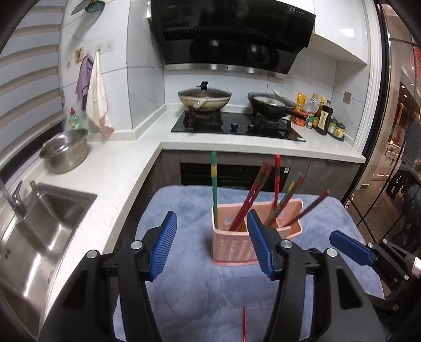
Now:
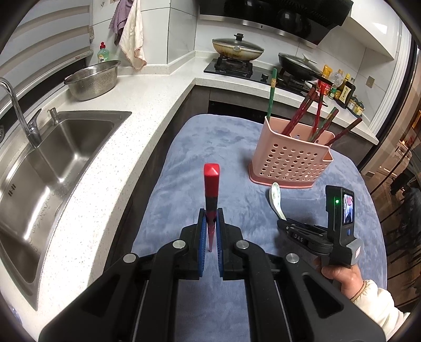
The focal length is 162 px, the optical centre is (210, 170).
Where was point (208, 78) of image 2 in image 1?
[174, 141]
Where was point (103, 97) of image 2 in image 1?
[76, 172]
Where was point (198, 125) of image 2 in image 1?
[162, 202]
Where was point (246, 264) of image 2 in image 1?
on the gripper
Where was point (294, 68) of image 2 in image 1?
[265, 108]
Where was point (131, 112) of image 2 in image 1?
[96, 195]
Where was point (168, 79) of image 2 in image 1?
[134, 147]
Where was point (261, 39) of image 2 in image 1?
[230, 81]
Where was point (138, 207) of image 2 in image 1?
[112, 288]
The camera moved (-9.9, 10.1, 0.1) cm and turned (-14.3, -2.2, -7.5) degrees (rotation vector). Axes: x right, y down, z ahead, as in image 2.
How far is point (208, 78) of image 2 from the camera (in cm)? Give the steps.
Same point in image 1: (174, 141)
Lens distortion: too large to triangulate
Estimated depth: about 67.4 cm
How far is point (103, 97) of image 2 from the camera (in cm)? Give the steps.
Same point in image 1: (76, 172)
Lens distortion: too large to triangulate
Estimated depth: about 48.9 cm
